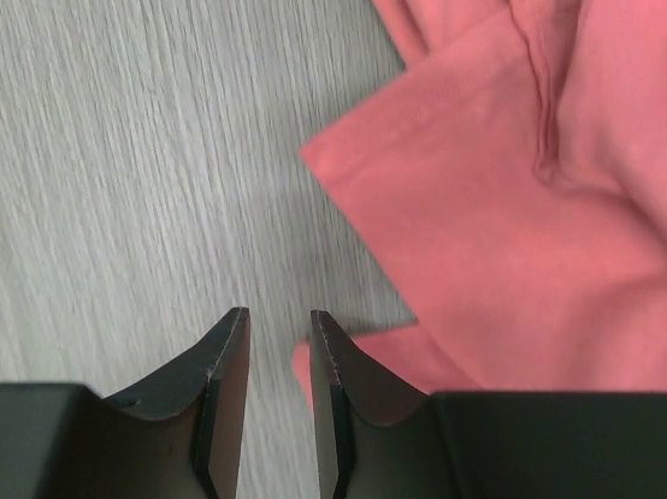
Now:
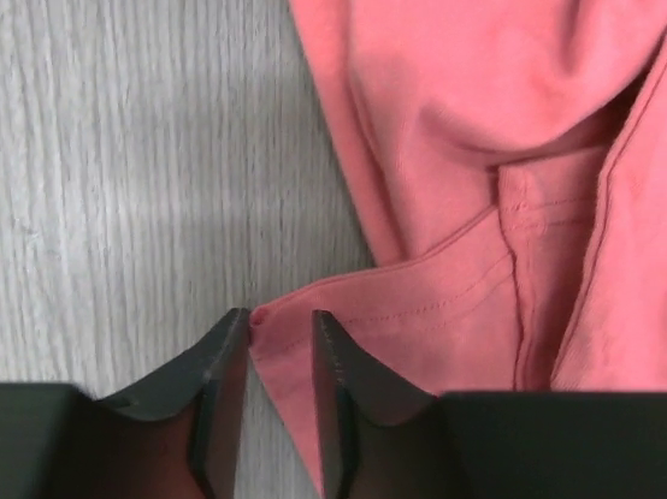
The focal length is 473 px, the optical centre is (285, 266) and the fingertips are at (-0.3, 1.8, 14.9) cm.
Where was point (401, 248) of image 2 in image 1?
[423, 46]
